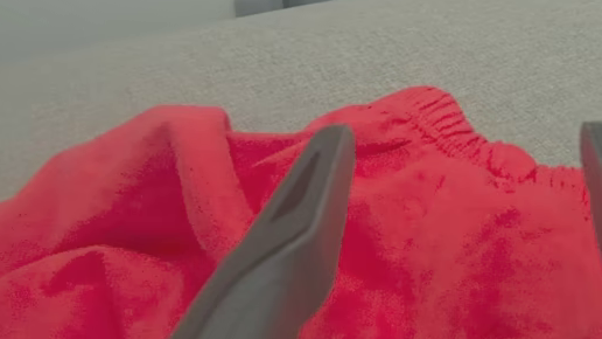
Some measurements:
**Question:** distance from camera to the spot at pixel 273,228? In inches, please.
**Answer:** Around 3.4 inches.

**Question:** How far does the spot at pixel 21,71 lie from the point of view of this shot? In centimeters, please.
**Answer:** Estimated at 32.9 centimeters.

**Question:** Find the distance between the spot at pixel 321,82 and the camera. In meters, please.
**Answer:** Somewhere near 0.295 meters.

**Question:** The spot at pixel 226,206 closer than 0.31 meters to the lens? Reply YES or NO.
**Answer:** YES

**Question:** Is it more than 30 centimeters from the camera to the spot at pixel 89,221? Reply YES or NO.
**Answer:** NO

